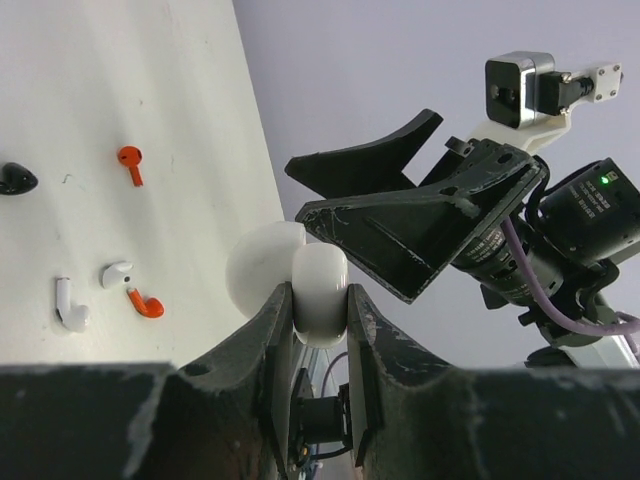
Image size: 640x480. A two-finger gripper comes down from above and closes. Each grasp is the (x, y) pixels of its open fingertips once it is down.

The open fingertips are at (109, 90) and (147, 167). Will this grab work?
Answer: No

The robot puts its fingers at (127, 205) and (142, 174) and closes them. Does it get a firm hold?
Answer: No

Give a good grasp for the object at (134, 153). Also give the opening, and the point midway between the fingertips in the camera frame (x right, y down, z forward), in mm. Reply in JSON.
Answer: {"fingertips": [[123, 185], [132, 139]], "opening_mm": 45, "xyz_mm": [-151, -59, 295]}

